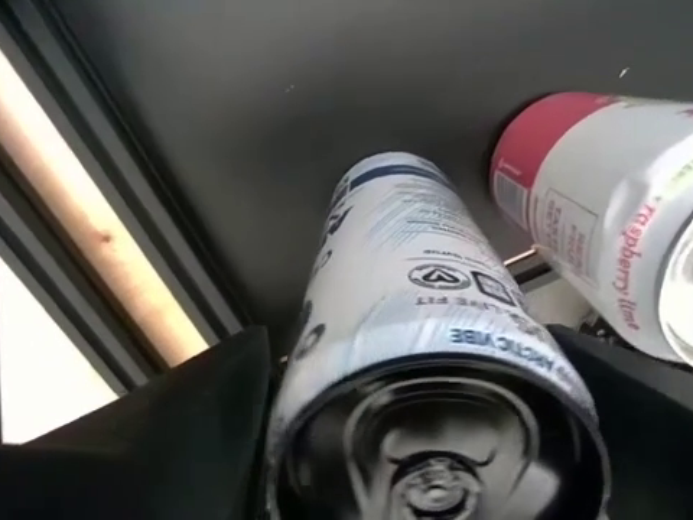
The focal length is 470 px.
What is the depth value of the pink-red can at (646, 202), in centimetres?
roughly 10.5 centimetres
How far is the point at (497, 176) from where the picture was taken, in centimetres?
roughly 19.6 centimetres
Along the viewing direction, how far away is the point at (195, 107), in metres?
roughly 0.211 metres
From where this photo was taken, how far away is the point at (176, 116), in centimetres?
roughly 21.3 centimetres
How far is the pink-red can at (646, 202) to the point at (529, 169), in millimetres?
roughly 63 millimetres
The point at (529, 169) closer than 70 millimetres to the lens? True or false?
false
